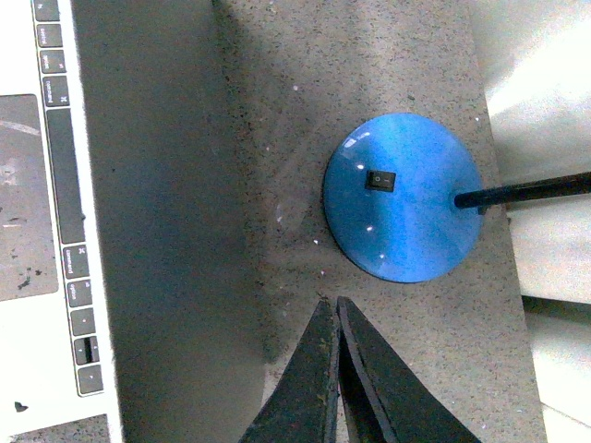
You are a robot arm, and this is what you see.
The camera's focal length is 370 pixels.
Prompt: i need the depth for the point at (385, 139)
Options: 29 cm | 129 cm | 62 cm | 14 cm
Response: 29 cm

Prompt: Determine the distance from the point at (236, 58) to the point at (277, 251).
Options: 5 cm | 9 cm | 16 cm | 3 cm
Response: 16 cm

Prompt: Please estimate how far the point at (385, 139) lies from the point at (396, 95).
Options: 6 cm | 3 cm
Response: 6 cm

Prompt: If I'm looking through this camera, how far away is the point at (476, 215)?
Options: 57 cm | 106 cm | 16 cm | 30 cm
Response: 30 cm

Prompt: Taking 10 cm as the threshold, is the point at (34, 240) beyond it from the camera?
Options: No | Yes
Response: Yes

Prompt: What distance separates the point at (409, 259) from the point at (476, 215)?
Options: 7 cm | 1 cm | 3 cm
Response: 7 cm

